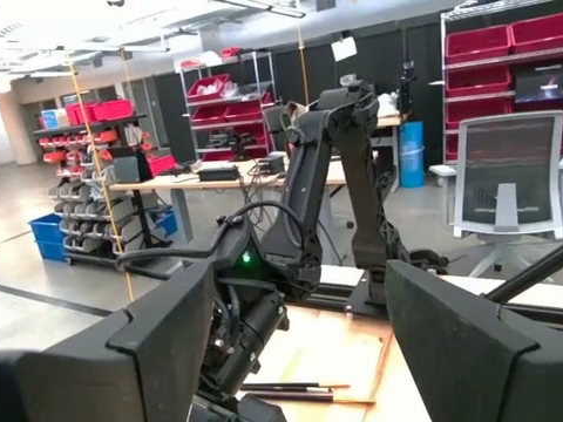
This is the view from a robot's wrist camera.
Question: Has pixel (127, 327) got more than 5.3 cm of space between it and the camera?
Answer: yes

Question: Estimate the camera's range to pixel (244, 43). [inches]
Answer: 198.2

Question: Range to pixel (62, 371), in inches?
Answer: 1.6

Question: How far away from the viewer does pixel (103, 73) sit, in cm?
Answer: 515.1

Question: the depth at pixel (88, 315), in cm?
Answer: 245.8

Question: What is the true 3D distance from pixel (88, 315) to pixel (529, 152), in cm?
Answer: 278.7

